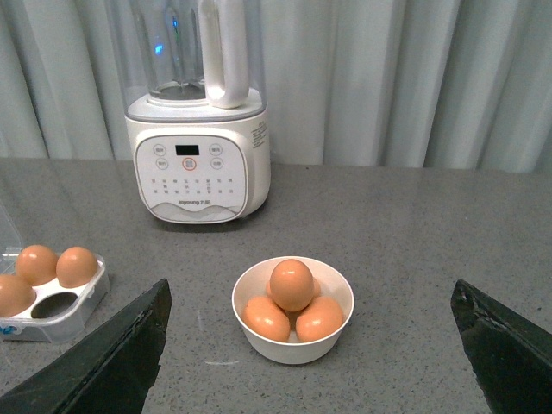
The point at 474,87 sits 66 centimetres from the camera.
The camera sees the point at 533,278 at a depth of 43 centimetres.
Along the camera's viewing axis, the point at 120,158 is 76 centimetres out.
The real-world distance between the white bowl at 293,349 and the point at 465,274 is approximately 26 centimetres.
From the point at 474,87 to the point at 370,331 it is 56 centimetres.
